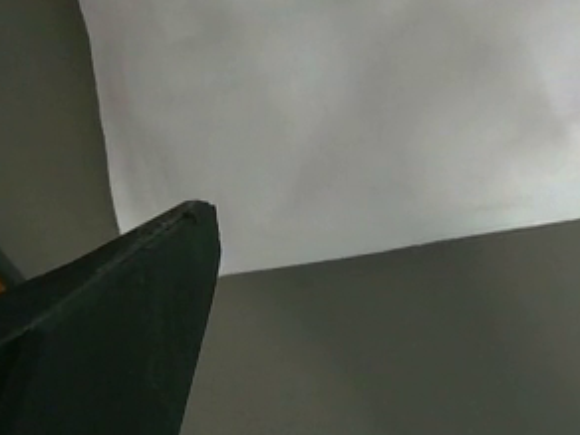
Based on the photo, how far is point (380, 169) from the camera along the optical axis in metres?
0.193

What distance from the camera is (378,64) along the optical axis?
0.177 meters

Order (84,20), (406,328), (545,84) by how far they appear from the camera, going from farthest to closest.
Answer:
(406,328)
(84,20)
(545,84)

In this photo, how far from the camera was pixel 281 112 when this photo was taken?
18.7 cm

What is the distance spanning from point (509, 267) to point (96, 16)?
0.129 metres

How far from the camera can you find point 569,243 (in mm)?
214

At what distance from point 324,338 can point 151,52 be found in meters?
0.109

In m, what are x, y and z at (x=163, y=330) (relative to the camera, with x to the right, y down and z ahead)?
(-0.019, 0.017, 0.129)

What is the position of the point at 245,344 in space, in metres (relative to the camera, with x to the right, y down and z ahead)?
(-0.013, 0.039, 0.256)

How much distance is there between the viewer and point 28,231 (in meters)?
0.246

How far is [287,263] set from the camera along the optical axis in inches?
8.56

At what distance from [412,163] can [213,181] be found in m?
0.050

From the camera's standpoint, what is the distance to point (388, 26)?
0.562ft

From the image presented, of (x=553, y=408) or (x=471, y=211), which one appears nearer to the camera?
(x=471, y=211)

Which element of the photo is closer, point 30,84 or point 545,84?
point 545,84

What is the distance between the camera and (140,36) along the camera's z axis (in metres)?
0.181

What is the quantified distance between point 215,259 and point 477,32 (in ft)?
0.247

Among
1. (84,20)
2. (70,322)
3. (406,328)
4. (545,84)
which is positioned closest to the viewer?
(70,322)

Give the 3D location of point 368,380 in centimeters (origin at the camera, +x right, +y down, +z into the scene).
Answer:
(2.6, 5.2, 25.6)

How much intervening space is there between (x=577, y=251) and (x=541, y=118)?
5.6cm

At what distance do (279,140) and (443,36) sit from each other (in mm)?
48

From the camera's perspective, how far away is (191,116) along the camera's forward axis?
0.191 metres

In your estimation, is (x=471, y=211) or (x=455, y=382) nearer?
(x=471, y=211)
